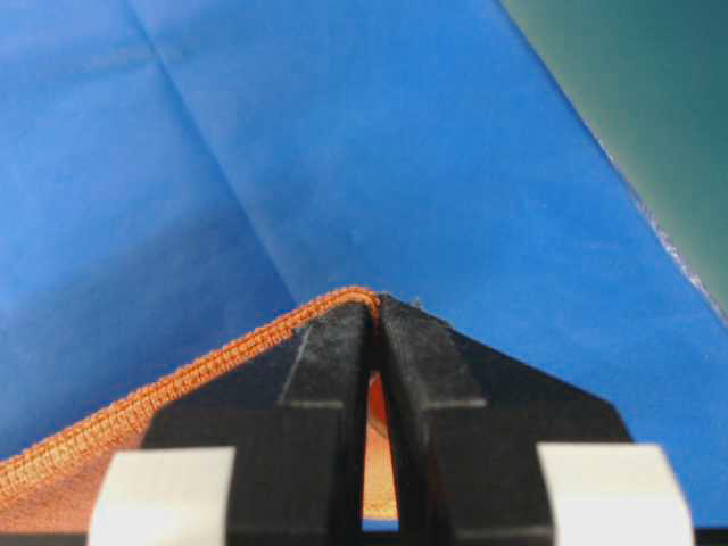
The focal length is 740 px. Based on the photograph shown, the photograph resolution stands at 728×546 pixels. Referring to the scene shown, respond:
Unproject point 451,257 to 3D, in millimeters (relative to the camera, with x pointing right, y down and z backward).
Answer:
(42, -12, -339)

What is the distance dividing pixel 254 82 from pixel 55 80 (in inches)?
3.94

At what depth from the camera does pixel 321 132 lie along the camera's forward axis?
1.191 ft

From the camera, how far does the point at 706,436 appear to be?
1.021ft

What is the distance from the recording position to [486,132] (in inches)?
14.31

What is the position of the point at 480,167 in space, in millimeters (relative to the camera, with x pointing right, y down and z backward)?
(58, -56, -357)

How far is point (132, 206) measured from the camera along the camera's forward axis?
34.8cm

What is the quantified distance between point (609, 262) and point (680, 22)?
148 millimetres

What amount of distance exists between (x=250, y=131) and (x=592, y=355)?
0.192 meters

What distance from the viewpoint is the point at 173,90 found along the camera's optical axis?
14.59 inches

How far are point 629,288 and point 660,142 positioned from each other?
0.265 feet

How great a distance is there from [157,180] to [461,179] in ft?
0.476

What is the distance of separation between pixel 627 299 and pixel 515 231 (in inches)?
2.30

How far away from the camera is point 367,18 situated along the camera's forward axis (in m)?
0.387

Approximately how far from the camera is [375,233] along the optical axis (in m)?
0.344

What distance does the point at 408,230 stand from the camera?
1.130 ft

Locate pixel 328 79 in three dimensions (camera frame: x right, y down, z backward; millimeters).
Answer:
(-16, -103, -374)

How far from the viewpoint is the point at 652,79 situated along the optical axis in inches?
14.80
